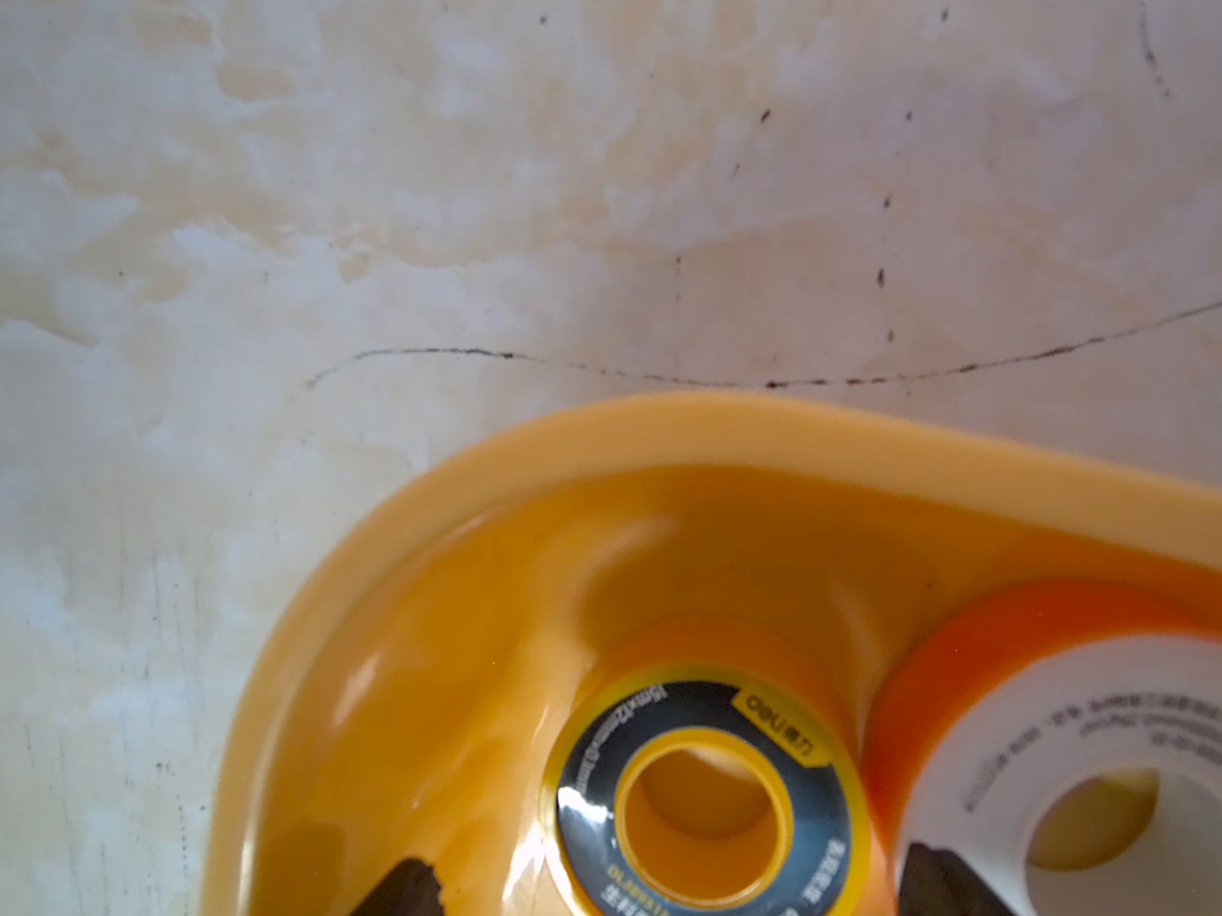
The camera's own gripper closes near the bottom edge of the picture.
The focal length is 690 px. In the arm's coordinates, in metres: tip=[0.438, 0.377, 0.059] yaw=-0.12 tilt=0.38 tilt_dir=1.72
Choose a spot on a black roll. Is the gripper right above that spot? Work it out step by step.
Black roll: pixel (704, 828)
Spot straight below the gripper: (690, 826)
Offset right in the image ≈ 0.002 m
Offset up in the image ≈ -0.001 m
Image right, in the arm's axes = (cos(yaw), sin(yaw)) = (cos(-0.12), sin(-0.12)) = (0.993, -0.120)
Image up, in the arm's axes = (-sin(yaw), cos(yaw)) = (0.120, 0.993)
Move = offset right × image right + offset up × image up = 0.002 × (0.993, -0.120) + (-0.001) × (0.120, 0.993) = (0.002, -0.001) m
Target = tip + move = (0.438, 0.377) + (0.002, -0.001) = (0.440, 0.376) m
Distance to move = √(0.002² + (-0.001)²) = 0.002 m
Lined up (within 0.02 m)? 0.002 < 0.02, so yes
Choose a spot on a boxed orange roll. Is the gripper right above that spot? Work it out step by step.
Boxed orange roll: pixel (1151, 843)
Spot straight below the gripper: (690, 826)
Offset right in the image ≈ 0.074 m
Offset up in the image ≈ -0.001 m
Image right, in the arm's axes = (cos(yaw), sin(yaw)) = (cos(-0.12), sin(-0.12)) = (0.993, -0.120)
Image up, in the arm's axes = (-sin(yaw), cos(yaw)) = (0.120, 0.993)
Move = offset right × image right + offset up × image up = 0.074 × (0.993, -0.120) + (-0.001) × (0.120, 0.993) = (0.073, -0.010) m
Target = tip + move = (0.438, 0.377) + (0.073, -0.010) = (0.511, 0.367) m
Distance to move = √(0.073² + (-0.010)²) = 0.074 m
Lined up (within 0.02 m)? 0.074 ≥ 0.02, so no
